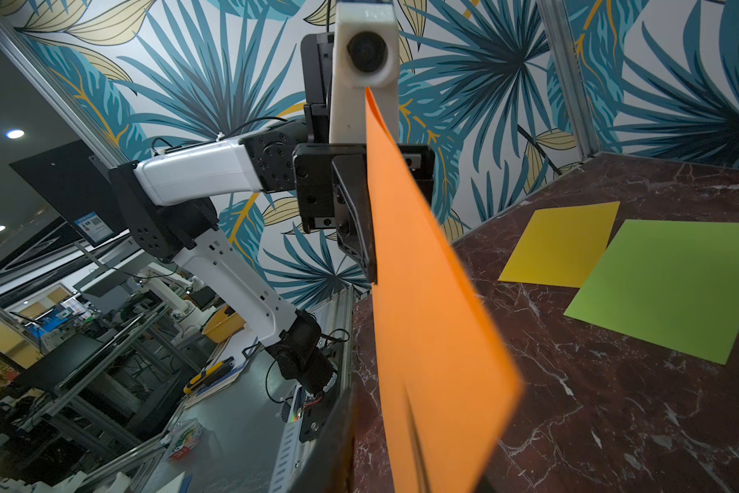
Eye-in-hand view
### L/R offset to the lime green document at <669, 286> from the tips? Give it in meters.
right 0.351 m

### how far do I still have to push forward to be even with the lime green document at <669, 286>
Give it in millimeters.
~227 mm

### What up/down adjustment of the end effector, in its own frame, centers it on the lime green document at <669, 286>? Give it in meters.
down 0.112 m

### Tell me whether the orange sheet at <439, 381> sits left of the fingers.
no

